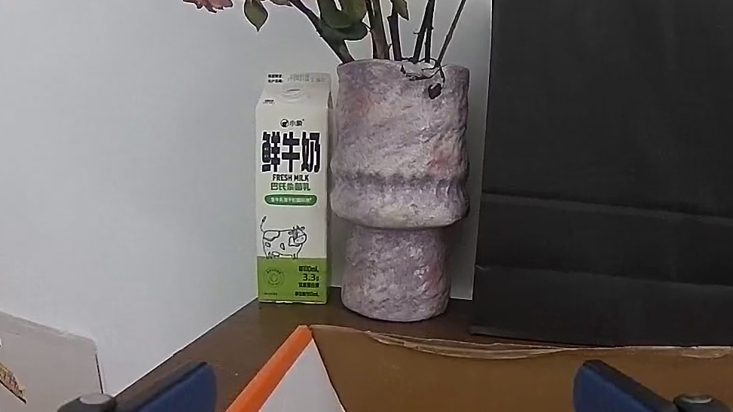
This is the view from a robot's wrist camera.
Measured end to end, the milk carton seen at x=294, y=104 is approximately 23.5 cm.
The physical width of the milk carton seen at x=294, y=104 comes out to 7.1 cm.
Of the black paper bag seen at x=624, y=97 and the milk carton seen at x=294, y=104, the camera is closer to the black paper bag.
